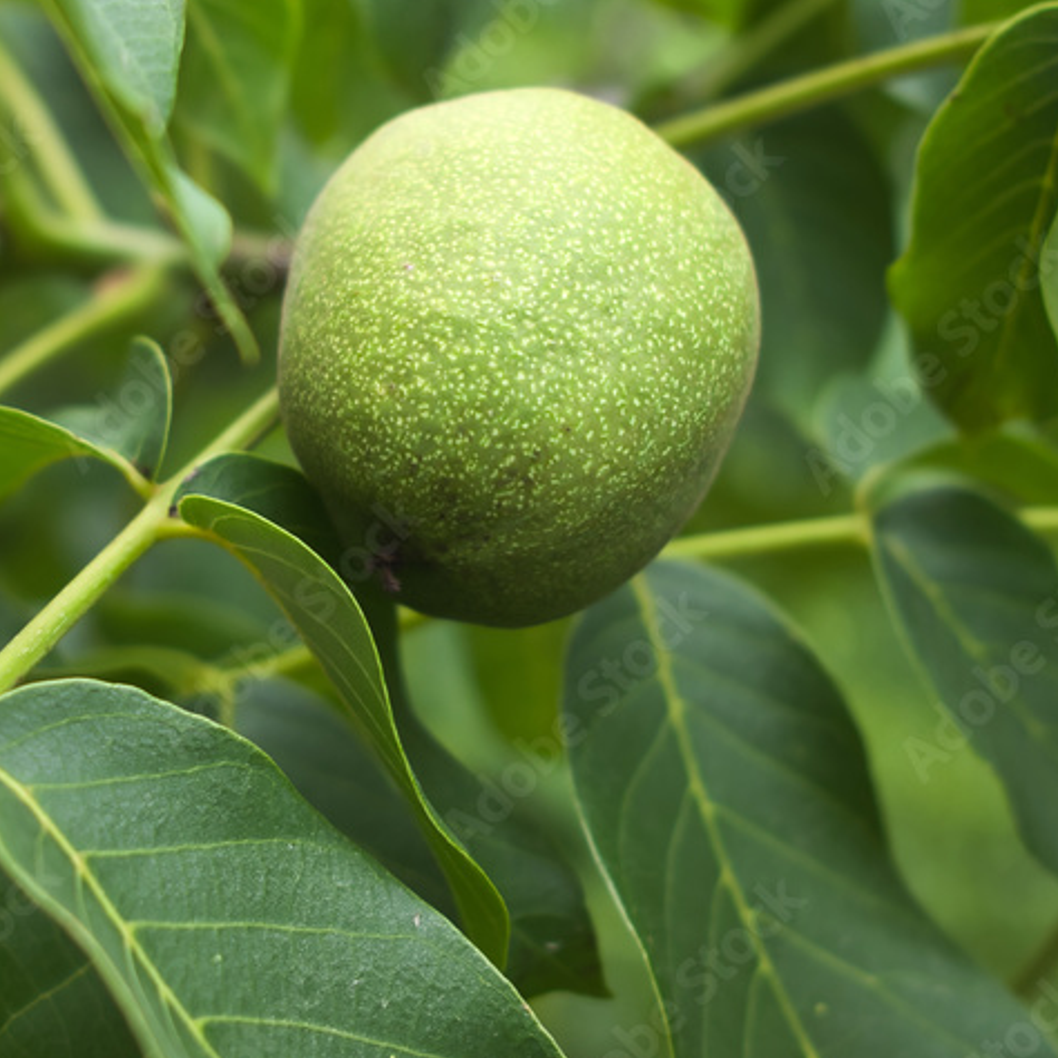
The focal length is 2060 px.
Quick sanity check: the green walnut more than 30 cm out from the camera?
a: Yes
b: No
b
What is the range offset of the leaf stem at column 851, row 534 behind point column 701, row 297?
a: 1.5 cm
b: 4.4 cm
c: 2.6 cm
d: 7.5 cm
b
how far away is point column 1052, row 755 from the camera in this shot
a: 36.6 cm
b: 20.7 cm
b
Range to point column 963, row 650?
a: 11.3 cm
b: 21.1 cm
b
